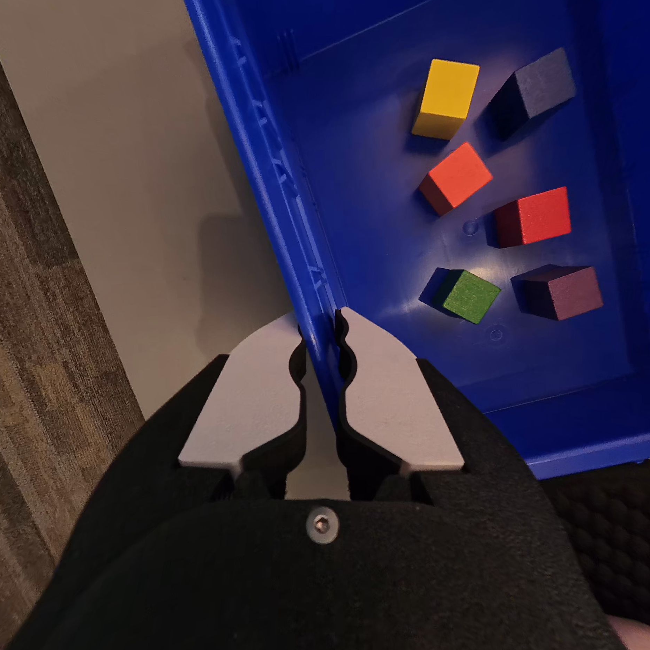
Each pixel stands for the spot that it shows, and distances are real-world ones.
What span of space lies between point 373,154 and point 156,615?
0.702 feet

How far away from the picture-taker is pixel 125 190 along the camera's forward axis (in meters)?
0.204

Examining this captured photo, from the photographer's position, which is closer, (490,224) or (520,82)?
(520,82)

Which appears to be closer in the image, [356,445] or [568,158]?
[356,445]

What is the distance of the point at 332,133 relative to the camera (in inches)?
7.15

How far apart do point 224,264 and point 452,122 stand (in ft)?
0.550

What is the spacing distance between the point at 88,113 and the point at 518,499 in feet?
1.008

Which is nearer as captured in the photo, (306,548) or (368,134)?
(306,548)

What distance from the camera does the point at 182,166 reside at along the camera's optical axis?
19.7 centimetres

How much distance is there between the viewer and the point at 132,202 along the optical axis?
0.672 ft

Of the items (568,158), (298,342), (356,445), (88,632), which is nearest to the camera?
(88,632)

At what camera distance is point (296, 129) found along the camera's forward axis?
0.183 m

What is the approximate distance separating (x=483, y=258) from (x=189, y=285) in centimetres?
20.9

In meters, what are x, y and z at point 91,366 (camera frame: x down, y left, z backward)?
(0.158, 0.871, -1.050)

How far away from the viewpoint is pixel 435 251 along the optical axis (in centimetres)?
18.8

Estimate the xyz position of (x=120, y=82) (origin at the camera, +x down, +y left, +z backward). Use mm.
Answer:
(-163, 137, -192)

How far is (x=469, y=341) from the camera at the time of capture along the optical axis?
0.641 feet

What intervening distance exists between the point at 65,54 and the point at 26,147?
1.173 meters

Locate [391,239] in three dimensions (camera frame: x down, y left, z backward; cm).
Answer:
(-5.7, -4.5, -19.0)

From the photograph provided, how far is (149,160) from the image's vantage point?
19.9 centimetres

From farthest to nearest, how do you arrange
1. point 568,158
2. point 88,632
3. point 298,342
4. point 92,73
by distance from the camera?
point 92,73
point 568,158
point 298,342
point 88,632

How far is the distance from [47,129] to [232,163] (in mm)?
136

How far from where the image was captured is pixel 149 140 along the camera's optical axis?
19.6cm
